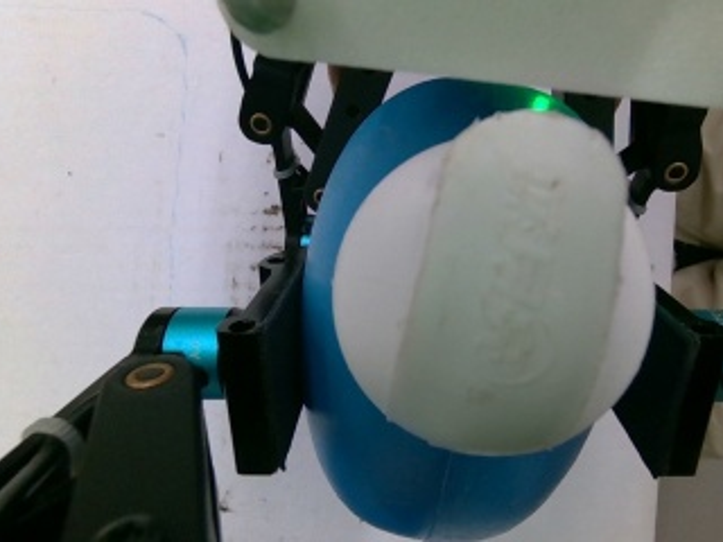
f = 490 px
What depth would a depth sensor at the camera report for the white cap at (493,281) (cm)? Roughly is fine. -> 6 centimetres.
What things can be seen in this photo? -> Blue bottle, white cap, black gripper jaws, white surface
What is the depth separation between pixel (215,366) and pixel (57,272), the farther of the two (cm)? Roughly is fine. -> 23 centimetres.
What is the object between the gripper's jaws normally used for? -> Holding a liquid or similar product
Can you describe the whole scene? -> A black robotic gripper with shiny teal parts has its jaws on either side of a blue bottle with a white cap, seen from above. Behind them is a white surface with some dark smudges and a faint blue line. A pale panel crosses the top of the view, and a small green light shines near the cap.
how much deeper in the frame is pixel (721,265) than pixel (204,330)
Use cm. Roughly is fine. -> 35 centimetres.
